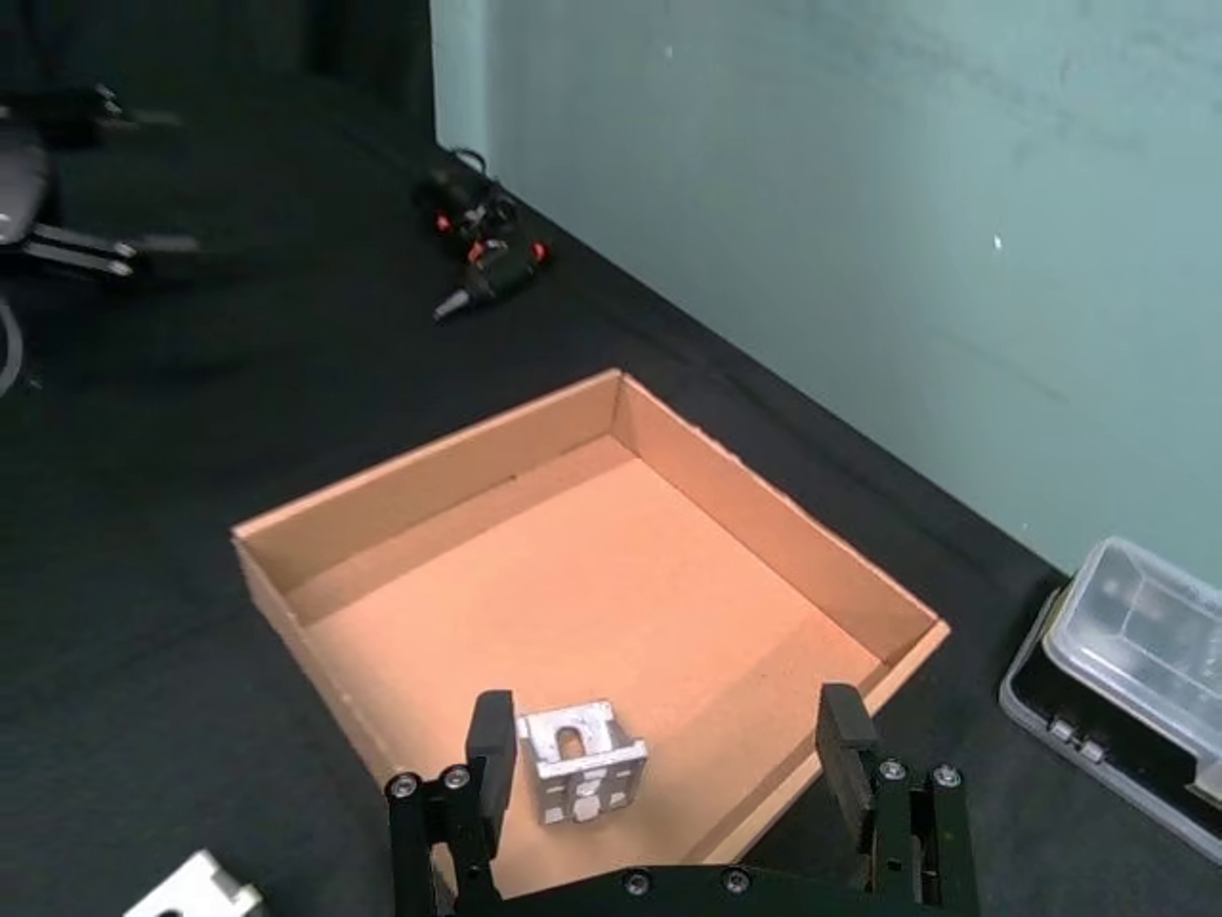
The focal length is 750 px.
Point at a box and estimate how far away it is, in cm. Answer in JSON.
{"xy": [569, 553], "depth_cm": 34.7}
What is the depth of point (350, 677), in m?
0.284
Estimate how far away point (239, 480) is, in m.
0.348
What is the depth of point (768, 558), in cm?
36.0
